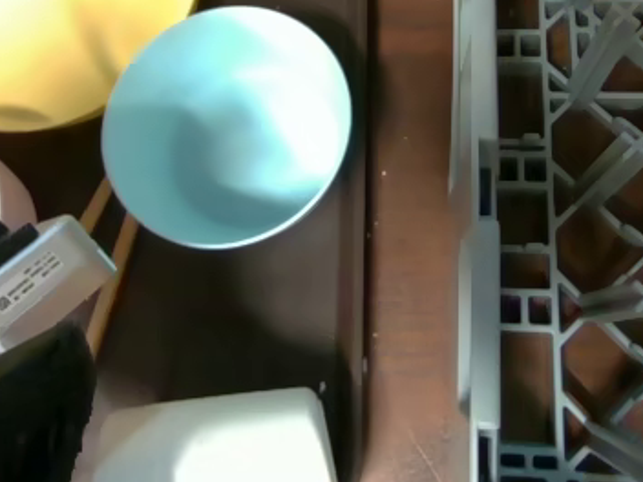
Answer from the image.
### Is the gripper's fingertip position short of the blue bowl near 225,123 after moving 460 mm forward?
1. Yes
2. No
2.

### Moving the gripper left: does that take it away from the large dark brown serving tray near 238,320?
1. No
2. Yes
1.

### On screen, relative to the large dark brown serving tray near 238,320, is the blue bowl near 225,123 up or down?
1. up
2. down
1.

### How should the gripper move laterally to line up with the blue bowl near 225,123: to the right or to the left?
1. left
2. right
1.

